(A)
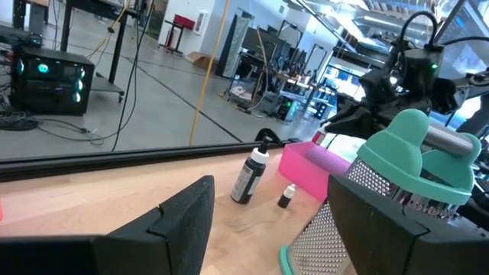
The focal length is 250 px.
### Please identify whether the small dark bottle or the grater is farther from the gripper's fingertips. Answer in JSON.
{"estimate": "small dark bottle"}

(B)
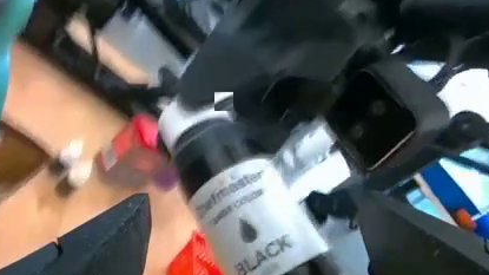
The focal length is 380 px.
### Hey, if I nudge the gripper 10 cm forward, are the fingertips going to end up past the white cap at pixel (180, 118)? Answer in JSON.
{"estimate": true}

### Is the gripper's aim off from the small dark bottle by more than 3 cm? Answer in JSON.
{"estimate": false}

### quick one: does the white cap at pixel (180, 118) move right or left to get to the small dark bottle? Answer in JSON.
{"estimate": "right"}

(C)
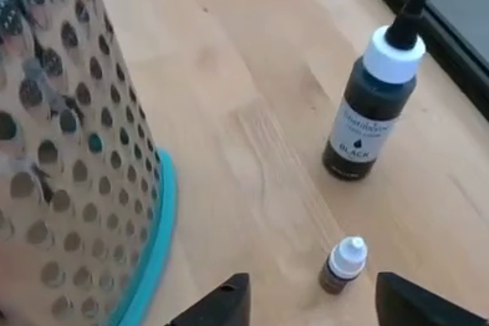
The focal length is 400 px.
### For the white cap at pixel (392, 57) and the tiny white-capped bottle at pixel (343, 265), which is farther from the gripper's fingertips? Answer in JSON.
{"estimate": "white cap"}

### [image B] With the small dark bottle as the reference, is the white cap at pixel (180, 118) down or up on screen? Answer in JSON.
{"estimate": "up"}

